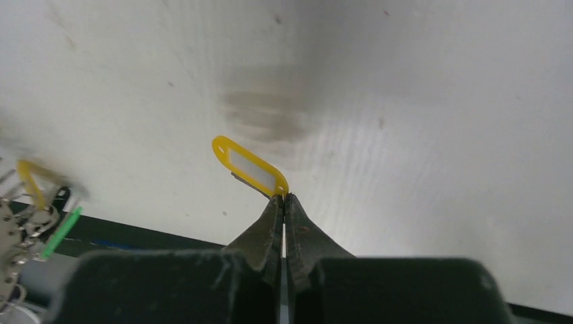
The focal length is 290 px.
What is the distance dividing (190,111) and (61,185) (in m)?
0.18

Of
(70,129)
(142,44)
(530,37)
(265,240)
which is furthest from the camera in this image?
(70,129)

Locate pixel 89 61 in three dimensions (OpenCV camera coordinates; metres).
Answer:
(-0.110, -0.058, 0.161)

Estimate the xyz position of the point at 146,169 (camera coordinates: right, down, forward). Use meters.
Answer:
(-0.107, 0.004, 0.221)

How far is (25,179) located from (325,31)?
0.28 metres

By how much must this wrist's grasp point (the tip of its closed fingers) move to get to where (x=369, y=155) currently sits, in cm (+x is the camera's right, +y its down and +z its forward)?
(4.9, -2.3, 1.9)

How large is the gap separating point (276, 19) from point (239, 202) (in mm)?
140

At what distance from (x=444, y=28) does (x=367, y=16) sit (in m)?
0.03

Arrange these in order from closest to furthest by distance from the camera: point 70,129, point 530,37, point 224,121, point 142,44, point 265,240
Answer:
point 265,240 → point 530,37 → point 142,44 → point 224,121 → point 70,129

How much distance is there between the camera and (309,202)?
8.23 inches

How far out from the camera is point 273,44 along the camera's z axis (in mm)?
134

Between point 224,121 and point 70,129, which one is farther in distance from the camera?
point 70,129

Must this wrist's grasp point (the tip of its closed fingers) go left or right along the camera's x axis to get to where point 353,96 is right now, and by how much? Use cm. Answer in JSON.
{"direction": "right", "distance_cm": 3.4}

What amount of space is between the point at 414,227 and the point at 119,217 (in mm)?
268

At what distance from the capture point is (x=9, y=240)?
20.5cm

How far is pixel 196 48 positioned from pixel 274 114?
5.1 cm

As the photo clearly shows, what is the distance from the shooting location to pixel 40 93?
186mm

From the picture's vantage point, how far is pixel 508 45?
11.5 cm

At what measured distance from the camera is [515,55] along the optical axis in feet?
0.38

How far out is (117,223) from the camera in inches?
11.71

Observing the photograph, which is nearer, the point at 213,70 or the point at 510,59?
the point at 510,59

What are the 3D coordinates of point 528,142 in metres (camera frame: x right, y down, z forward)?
(0.119, -0.011, 0.142)

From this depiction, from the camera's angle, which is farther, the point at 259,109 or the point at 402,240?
the point at 402,240

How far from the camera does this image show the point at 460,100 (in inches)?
5.29

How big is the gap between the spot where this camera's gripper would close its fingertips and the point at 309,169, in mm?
42

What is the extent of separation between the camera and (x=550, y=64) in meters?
0.12

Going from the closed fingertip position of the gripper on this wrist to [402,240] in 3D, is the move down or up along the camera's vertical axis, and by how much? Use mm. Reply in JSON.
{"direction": "down", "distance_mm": 40}
